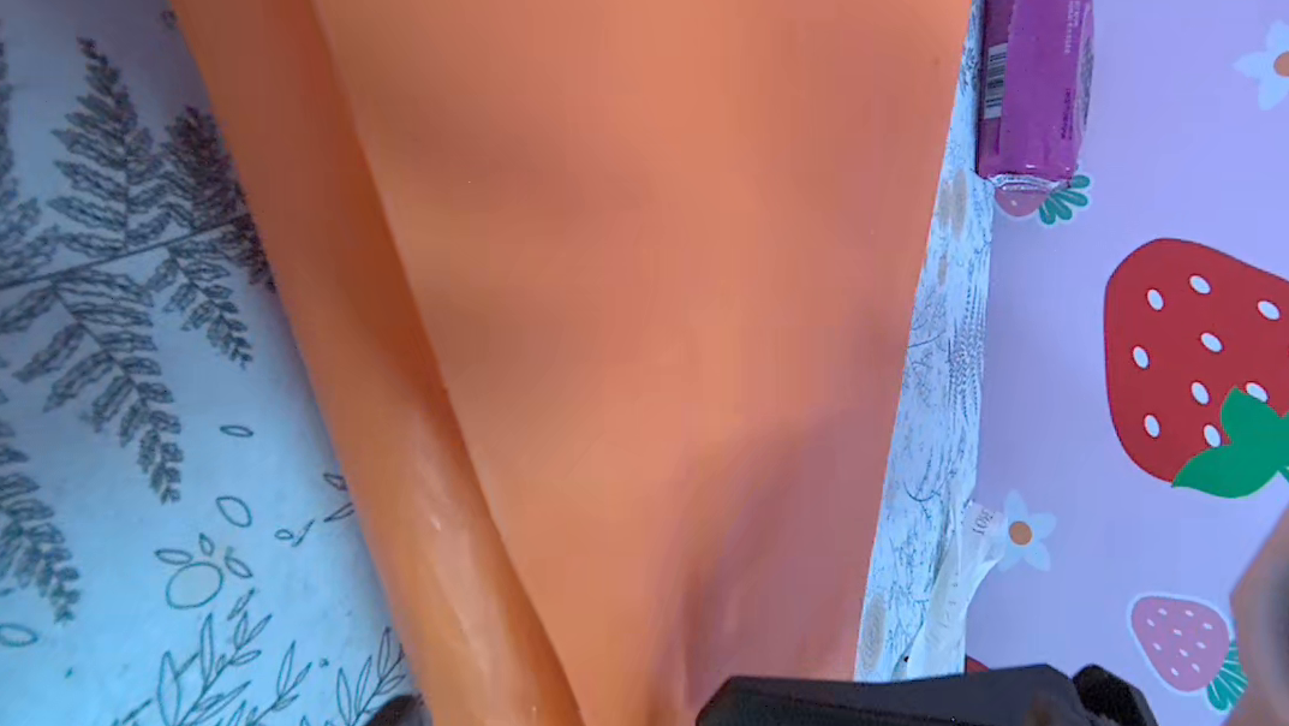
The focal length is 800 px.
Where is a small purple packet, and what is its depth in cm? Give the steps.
Pixel: (1042, 1)
Edges: (983, 76), (1090, 81)
Size in the image = sqrt((1090 - 983)**2 + (81 - 76)**2) = 107 px
True size ~ 6.9 cm
Depth = focal length * true size / size in the image = 800 * 6.9 / 107 = 51.6 cm
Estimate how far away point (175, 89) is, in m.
0.12
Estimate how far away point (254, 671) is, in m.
0.13
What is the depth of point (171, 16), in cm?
11.8
